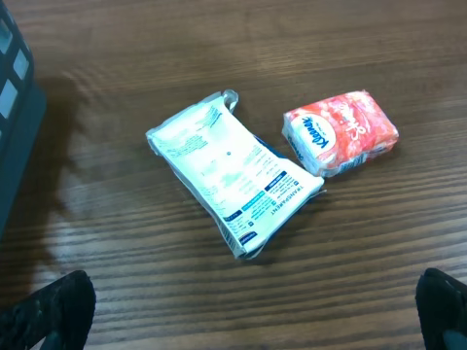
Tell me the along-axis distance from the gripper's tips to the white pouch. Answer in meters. 0.116m
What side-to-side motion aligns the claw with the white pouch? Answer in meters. Left 0.004m
